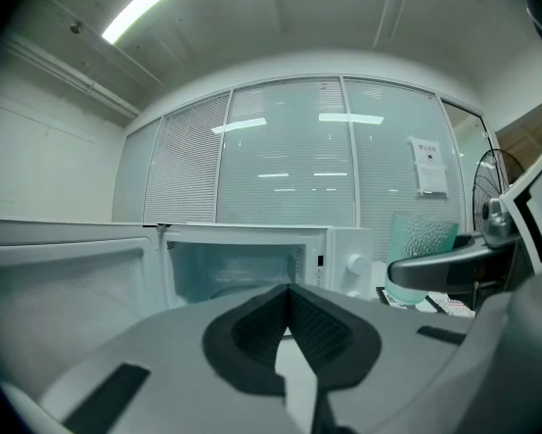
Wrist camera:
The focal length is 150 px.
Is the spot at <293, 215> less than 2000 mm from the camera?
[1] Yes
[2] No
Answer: 1
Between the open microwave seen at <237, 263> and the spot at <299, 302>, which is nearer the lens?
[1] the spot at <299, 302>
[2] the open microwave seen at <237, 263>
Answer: 1
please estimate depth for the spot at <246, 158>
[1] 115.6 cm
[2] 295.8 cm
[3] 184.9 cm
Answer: 1
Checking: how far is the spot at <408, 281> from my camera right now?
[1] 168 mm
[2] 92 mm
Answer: 2
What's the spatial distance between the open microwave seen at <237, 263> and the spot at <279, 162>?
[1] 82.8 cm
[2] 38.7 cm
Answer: 1
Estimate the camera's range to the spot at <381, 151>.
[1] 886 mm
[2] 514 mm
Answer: 1
